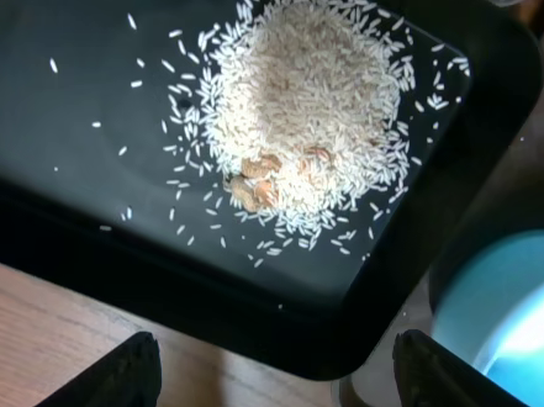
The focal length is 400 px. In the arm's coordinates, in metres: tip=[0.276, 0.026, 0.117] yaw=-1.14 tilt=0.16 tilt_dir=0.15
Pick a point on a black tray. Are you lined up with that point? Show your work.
Black tray: at (4, 216)
Where the gripper would land: (262, 204)
Gap right in the picture ≈ -0.135 m
Gap up in the picture ≈ -0.005 m
Picture right, in the arm's axes = (cos(yaw), sin(yaw)) = (cos(-1.14), sin(-1.14)) = (0.418, -0.909)
Picture up, in the arm's axes = (-sin(yaw), cos(yaw)) = (0.909, 0.418)
Move = gap right × picture right + gap up × picture up = -0.135 × (0.418, -0.909) + (-0.005) × (0.909, 0.418) = (-0.061, 0.121) m
Target = tip + move = (0.276, 0.026) + (-0.061, 0.121) = (0.215, 0.147) m
Distance to move = √((-0.061)² + 0.121²) = 0.136 m
Lined up (within 0.02 m)? 0.136 ≥ 0.02, so no
